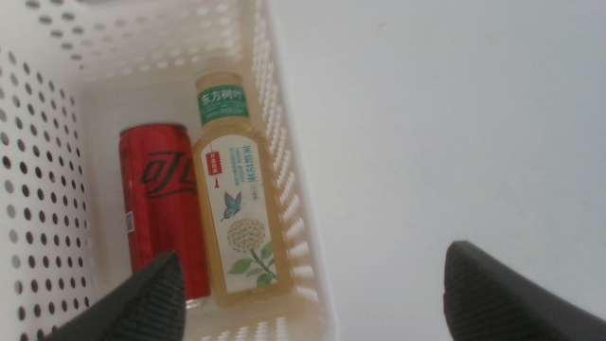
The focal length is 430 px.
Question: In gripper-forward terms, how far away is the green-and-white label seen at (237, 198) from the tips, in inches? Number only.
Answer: 7

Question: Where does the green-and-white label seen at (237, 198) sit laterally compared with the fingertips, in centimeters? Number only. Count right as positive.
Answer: -5

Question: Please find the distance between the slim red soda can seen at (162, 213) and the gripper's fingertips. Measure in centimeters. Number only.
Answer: 21

